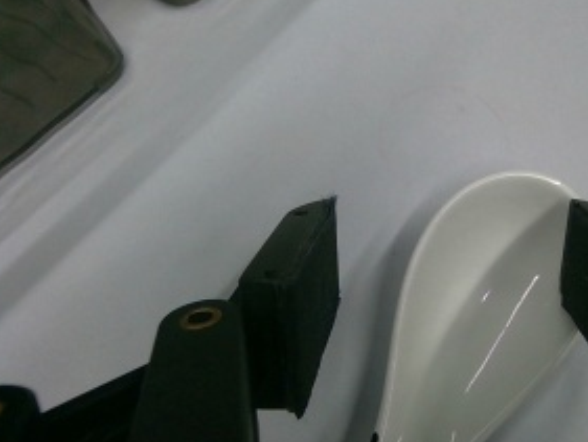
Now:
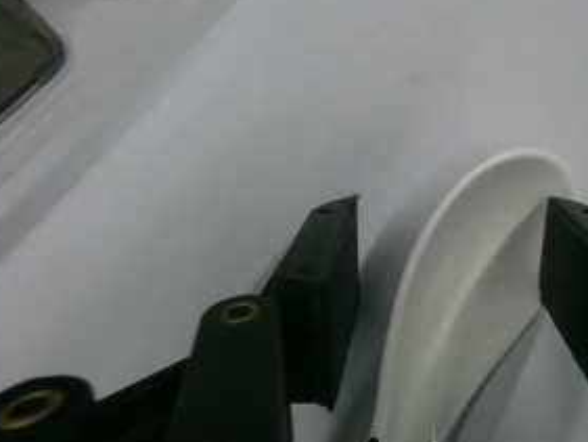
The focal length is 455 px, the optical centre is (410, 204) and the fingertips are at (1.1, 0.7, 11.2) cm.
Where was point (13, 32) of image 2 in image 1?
[77, 40]
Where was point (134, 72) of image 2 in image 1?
[190, 87]
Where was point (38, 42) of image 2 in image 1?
[100, 52]
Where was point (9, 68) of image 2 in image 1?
[71, 75]
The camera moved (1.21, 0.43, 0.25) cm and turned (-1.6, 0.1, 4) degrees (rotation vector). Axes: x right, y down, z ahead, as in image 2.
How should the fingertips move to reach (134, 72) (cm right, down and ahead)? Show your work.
Match in image 1: (190, 87)
Lens distortion: small
Without the rotation = (190, 87) rotated by (1.6, -0.1, -4) degrees = (179, 89)
Disparity in x = 179 − 134 = 45 px
Pixels from centre = 179 − 410 = -231 px
Depth = (focal length × move right − pixels from centre × move ahead) ÷ disparity = (455 × 1.21 − (-231) × 0.25) ÷ 45 = (550.55 − (-57.75)) ÷ 45 = 608.3 ÷ 45 = 13.5 cm
Right of the camera = (x − centre x) × depth ÷ focal length = (134 − 410) × 13.5 ÷ 455 = -8.2 cm
Down from the camera = (y − centre y) × depth ÷ focal length = (72 − 204) × 13.5 ÷ 455 = -3.9 cm
From the fingertips = (right, down, depth) − fingertips = (-8.2, -3.9, 13.5) − (1.1, 0.7, 11.2) = (-9.3, -4.6, 2.3) cm
Between the fingers? no
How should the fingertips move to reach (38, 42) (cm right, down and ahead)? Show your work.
Match in image 1: (100, 52)
Lens distortion: small
Without the rotation = (100, 52) rotated by (1.6, -0.1, -4) degrees = (86, 60)
Disparity in x = 86 − 38 = 48 px
Pixels from centre = 86 − 410 = -324 px
Depth = (focal length × move right − pixels from centre × move ahead) ÷ disparity = (455 × 1.21 − (-324) × 0.25) ÷ 48 = (550.55 − (-81)) ÷ 48 = 631.55 ÷ 48 = 13.2 cm
Right of the camera = (x − centre x) × depth ÷ focal length = (38 − 410) × 13.2 ÷ 455 = -10.8 cm
Down from the camera = (y − centre y) × depth ÷ focal length = (42 − 204) × 13.2 ÷ 455 = -4.7 cm
From the fingertips = (right, down, depth) − fingertips = (-10.8, -4.7, 13.2) − (1.1, 0.7, 11.2) = (-11.9, -5.4, 2.0) cm
Between the fingers? no
